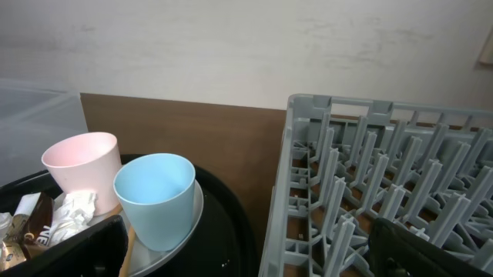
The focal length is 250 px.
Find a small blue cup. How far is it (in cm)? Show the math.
Location: (155, 180)
Opposite edges: (154, 154), (154, 250)
Span in the image = 250 - 154 = 96 px
Physical span ≈ 9.8 cm
Distance = focal length * physical span / span in the image = 250 * 9.8 / 96 = 25.5 cm
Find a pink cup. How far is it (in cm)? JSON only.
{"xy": [79, 165], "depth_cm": 25.8}
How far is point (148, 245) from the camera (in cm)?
25.2
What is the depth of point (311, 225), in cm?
28.5
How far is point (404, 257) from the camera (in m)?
0.074
